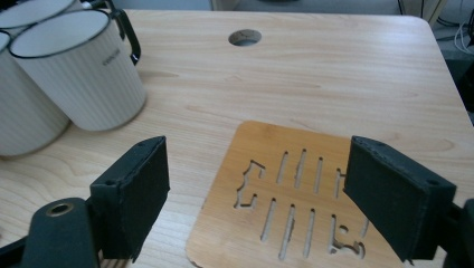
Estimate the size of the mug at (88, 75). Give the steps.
Physical span ≈ 12.1 cm
Edge pixels: (59, 16), (114, 126)
Apparent span = √((114 - 59)² + (126 - 16)²) = 123 px
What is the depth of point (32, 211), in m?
0.209
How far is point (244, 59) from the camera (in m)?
0.324
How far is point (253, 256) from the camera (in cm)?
16.9
